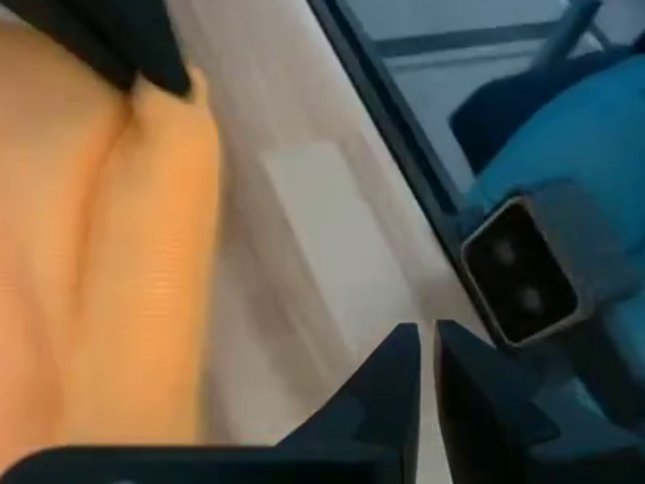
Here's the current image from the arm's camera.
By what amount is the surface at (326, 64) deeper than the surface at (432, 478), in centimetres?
I'd say 7.4 cm.
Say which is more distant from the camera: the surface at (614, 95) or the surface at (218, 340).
The surface at (614, 95) is further away.
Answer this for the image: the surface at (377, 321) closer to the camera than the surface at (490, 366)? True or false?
false
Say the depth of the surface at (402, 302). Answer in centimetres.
It's roughly 19.3 cm from the lens.
